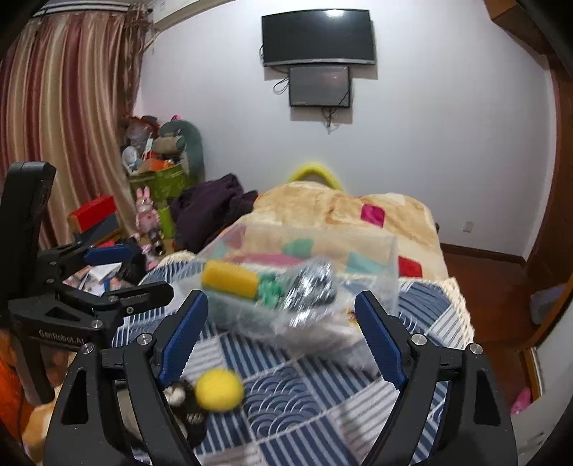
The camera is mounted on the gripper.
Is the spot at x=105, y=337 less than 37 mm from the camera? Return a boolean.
False
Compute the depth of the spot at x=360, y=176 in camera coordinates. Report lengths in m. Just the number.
1.395
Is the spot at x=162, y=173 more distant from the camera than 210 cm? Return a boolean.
False
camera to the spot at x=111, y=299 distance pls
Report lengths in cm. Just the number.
10.9
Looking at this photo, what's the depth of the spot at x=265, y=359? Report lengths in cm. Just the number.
22.4
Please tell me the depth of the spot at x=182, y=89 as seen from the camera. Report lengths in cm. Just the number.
141.5
